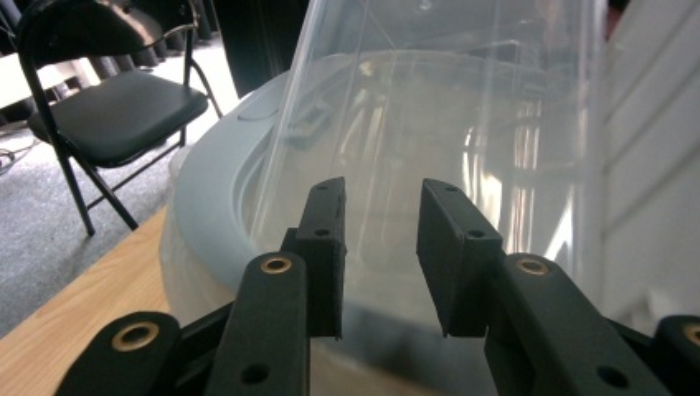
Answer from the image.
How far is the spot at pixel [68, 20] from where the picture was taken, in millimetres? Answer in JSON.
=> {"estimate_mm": 665}
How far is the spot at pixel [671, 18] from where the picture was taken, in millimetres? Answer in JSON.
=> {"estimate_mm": 134}
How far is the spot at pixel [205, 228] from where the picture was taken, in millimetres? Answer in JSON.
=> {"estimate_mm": 126}
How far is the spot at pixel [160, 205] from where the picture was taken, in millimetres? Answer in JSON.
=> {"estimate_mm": 1318}
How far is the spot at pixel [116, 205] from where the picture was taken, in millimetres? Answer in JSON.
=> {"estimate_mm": 913}
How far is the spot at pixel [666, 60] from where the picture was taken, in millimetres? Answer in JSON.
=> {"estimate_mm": 129}
